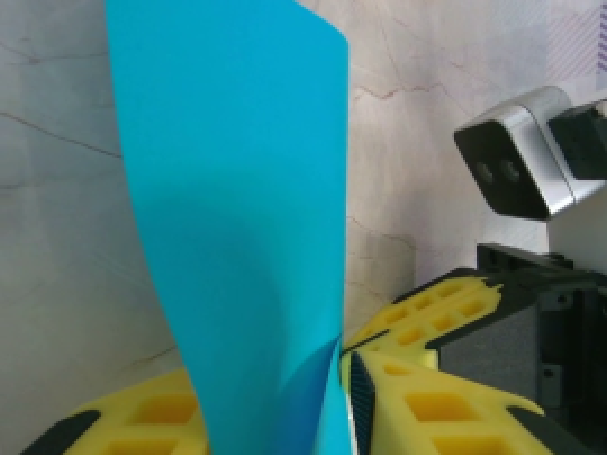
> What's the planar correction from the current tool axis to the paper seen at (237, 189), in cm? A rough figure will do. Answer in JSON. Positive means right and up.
{"right_cm": -1, "up_cm": 4}
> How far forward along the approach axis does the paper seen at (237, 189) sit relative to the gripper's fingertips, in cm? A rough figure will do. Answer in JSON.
{"result_cm": 1}
